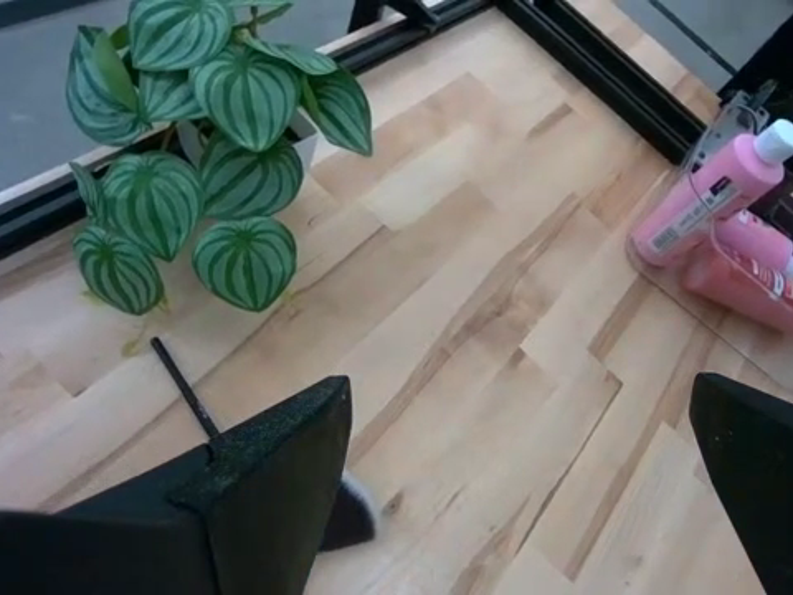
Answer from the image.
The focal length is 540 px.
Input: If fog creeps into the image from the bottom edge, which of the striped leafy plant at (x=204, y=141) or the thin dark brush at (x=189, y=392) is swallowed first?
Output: The thin dark brush
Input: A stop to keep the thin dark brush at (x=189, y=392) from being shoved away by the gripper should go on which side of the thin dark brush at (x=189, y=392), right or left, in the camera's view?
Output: Left
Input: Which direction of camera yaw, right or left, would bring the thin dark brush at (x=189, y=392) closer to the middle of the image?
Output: Left
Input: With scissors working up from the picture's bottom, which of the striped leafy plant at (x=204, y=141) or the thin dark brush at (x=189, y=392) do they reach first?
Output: The thin dark brush
